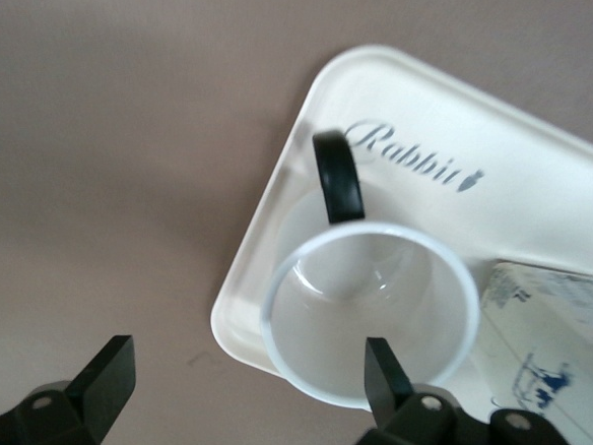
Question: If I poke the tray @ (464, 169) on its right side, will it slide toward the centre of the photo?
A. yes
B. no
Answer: A

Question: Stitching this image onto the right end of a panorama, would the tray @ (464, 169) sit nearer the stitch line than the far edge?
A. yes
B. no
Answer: B

